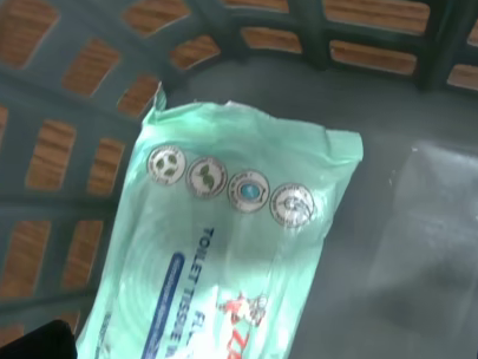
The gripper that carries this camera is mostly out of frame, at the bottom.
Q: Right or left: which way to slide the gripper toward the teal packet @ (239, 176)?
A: left
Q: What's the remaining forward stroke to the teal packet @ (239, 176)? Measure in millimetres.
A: 55 mm
